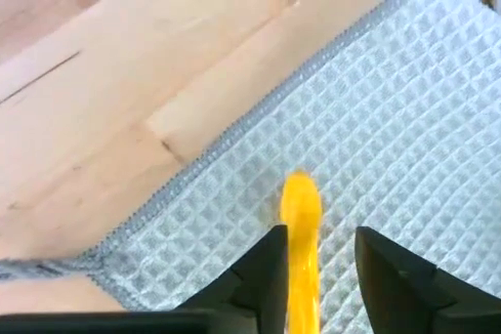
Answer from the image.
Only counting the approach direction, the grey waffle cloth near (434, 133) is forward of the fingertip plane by 1.8 in.
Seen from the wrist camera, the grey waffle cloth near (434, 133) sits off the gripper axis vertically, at 1.0 in up.
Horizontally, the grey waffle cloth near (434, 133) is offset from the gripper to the right.
